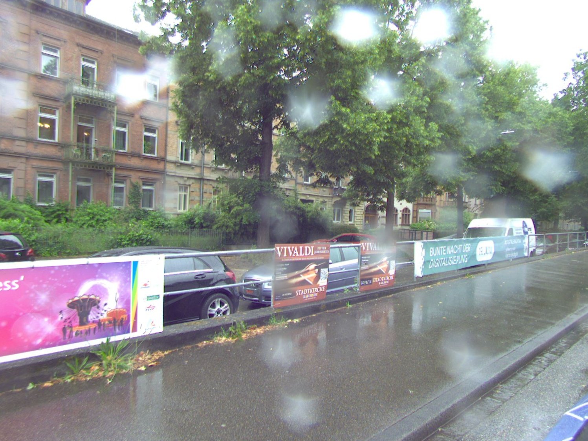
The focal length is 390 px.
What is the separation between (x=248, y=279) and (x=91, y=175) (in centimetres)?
1892

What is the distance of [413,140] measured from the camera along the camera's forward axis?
46.7 ft

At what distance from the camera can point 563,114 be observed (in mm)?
29573

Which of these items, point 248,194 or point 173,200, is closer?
point 248,194

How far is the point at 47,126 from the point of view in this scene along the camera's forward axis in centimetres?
2591

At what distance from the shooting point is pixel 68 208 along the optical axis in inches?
833

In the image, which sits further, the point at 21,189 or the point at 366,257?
the point at 21,189

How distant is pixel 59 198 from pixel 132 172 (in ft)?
15.8

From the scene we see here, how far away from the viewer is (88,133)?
23672 mm

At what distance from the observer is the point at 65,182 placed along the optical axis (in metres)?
22.2

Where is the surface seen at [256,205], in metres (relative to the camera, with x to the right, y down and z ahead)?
(-1.56, -0.58, 15.90)

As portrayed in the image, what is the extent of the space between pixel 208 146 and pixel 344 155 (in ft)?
21.4

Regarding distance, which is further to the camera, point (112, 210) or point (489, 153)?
point (489, 153)

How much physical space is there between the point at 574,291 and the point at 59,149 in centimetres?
2428

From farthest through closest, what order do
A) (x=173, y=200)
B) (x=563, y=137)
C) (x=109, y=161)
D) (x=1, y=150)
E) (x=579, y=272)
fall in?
(x=563, y=137)
(x=173, y=200)
(x=109, y=161)
(x=1, y=150)
(x=579, y=272)

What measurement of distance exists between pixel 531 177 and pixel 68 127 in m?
32.6

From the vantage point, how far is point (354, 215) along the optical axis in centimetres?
4423

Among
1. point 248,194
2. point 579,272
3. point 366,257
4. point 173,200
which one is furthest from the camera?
point 173,200

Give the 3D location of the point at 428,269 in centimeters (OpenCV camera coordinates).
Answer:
(286, 102, 857)

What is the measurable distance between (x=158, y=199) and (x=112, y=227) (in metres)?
8.11

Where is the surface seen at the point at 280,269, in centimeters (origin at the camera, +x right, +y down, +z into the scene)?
(-19, 65, 537)

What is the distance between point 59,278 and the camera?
337 cm

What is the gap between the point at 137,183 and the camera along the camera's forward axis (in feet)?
83.3
